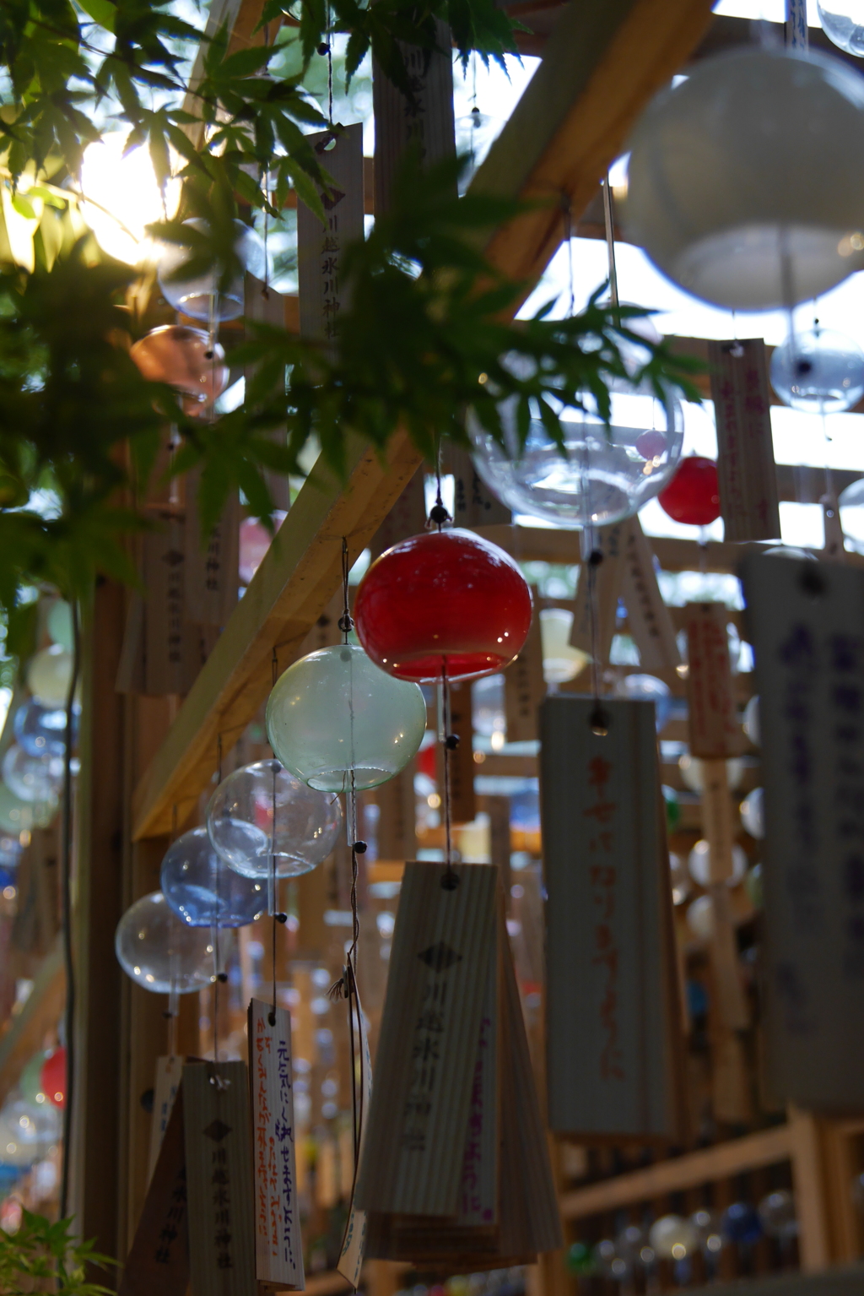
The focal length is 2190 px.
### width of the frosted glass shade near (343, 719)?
7.5 centimeters

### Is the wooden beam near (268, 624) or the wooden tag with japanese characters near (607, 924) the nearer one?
the wooden tag with japanese characters

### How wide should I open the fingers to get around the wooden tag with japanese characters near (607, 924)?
4.4 centimeters

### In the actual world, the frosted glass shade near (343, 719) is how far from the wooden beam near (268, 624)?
17.9 centimeters

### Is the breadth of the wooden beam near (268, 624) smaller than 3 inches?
yep

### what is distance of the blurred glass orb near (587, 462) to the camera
88.8 centimeters

